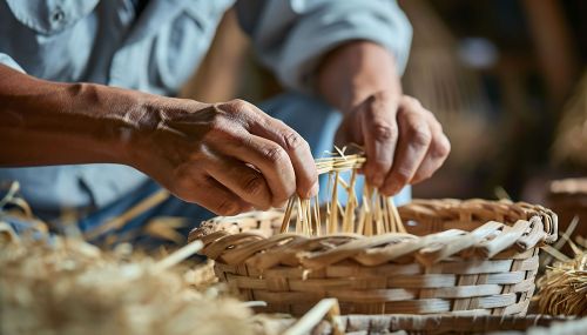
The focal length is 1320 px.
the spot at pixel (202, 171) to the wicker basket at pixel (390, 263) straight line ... 20.8 centimetres
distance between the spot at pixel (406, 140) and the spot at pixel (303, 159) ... 23.4 centimetres
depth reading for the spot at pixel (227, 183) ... 117.2 centimetres
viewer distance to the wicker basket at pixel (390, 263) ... 106.7 centimetres
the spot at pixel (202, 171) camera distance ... 117.8 centimetres
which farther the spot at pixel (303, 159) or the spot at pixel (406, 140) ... The spot at pixel (406, 140)
